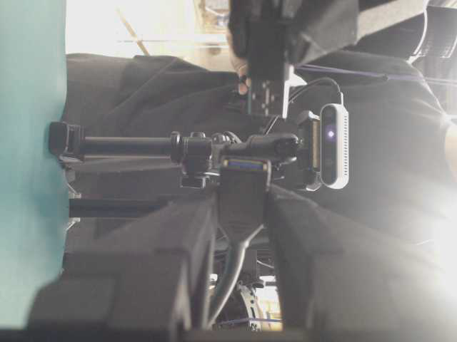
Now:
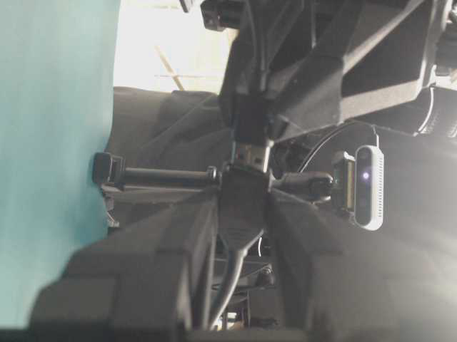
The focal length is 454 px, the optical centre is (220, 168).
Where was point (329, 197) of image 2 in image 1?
[295, 158]
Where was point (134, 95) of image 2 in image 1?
[94, 62]
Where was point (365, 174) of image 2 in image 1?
[331, 132]
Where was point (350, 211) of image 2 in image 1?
[316, 171]
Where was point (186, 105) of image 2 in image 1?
[149, 69]
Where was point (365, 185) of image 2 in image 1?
[330, 144]
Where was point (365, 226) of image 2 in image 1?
[331, 186]
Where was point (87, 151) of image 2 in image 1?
[41, 121]
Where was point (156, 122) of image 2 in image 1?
[119, 89]
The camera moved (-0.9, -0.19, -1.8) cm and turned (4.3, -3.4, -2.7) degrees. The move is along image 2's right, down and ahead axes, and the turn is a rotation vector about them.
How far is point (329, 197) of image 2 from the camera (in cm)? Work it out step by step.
Match in image 1: (295, 158)
Lens distortion: small
Without the rotation = (295, 158) rotated by (-4.3, 3.4, 2.7) degrees = (323, 196)
Parallax in x = 323 - 329 = -6 px, too small to triangulate
Estimated depth ≈ 54.4 cm
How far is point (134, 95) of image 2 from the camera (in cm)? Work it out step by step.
Match in image 1: (94, 62)
Lens distortion: small
Without the rotation = (94, 62) rotated by (-4.3, 3.4, 2.7) degrees = (128, 94)
Parallax in x = 128 - 134 = -6 px, too small to triangulate
Estimated depth ≈ 103.1 cm
